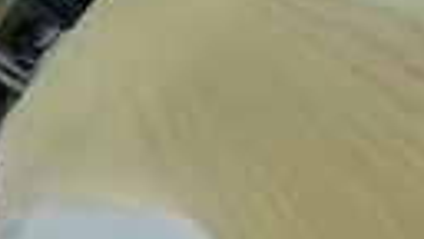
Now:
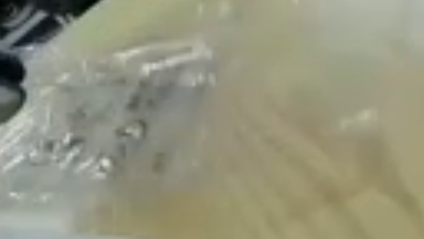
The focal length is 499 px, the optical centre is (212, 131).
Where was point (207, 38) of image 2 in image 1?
out of view
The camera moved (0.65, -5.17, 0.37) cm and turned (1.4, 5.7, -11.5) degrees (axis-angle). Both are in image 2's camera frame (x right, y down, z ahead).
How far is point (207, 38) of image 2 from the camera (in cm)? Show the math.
Same point in image 1: out of view, so can't triangulate
Estimated depth ≈ 33.6 cm
